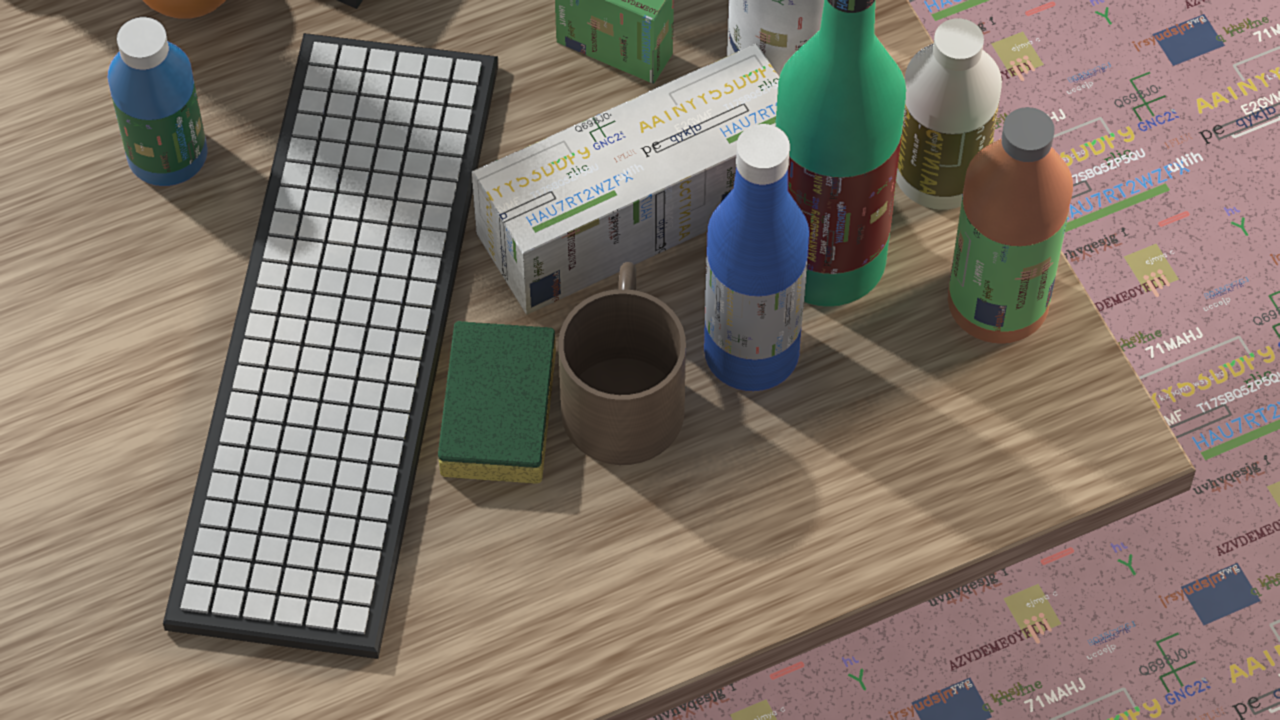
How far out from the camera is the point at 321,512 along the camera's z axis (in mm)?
2042

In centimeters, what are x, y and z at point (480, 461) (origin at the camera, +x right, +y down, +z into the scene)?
(-9.7, 6.2, 204.7)

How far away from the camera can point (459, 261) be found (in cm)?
214.8

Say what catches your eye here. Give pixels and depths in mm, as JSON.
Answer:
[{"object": "keyboard", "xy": [334, 349], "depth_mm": 2099}, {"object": "bottle", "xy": [1010, 231], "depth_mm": 2004}]

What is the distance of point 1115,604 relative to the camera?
9.475ft

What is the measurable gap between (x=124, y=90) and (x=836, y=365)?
47.6cm

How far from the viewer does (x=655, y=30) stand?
216.5 centimetres

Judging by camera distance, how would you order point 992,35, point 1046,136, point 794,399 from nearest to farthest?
point 1046,136, point 794,399, point 992,35

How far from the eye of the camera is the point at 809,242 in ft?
6.792

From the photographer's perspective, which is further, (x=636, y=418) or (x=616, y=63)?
(x=616, y=63)

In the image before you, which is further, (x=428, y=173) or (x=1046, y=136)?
(x=428, y=173)

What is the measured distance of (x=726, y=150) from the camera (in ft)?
6.892

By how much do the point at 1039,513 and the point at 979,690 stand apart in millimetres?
813

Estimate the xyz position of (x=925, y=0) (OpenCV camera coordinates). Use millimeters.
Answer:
(271, -342, 3204)

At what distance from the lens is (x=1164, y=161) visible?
3.113m

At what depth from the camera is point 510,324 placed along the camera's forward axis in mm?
2125

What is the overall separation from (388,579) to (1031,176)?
45.1 centimetres

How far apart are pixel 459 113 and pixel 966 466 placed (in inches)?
15.93
